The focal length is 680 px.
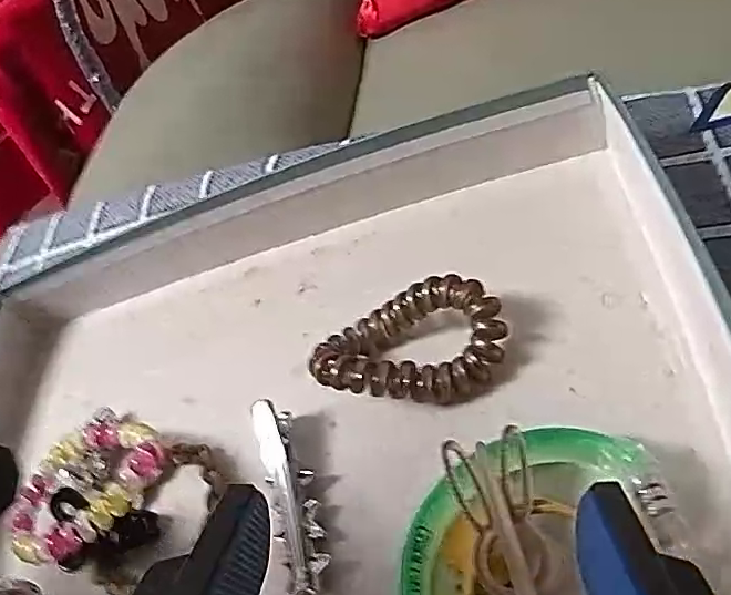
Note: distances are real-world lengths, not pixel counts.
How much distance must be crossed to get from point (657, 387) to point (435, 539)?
0.076 m

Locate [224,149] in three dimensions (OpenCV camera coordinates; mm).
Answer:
(-106, -110, 493)

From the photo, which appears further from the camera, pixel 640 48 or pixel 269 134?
pixel 269 134

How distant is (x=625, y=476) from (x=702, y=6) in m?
0.434

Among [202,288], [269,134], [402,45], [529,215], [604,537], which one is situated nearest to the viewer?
[604,537]

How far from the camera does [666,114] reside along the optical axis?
25.2 cm

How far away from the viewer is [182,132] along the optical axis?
0.520 metres

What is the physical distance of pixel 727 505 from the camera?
0.149m

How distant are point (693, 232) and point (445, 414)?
0.089 m

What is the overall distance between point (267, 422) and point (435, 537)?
73 millimetres

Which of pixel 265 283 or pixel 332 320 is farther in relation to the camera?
pixel 265 283

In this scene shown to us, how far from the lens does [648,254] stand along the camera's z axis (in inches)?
8.22

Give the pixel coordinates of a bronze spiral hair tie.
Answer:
(410, 341)

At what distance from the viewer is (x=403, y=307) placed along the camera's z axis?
0.699 ft

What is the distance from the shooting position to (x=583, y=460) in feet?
0.522

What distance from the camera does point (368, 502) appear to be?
19.1 cm

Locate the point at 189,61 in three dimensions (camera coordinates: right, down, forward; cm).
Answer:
(-17.1, -22.7, 61.6)

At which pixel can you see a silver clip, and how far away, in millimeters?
(287,492), 196 millimeters

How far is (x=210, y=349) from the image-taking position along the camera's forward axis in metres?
0.259

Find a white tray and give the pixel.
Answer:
(659, 236)
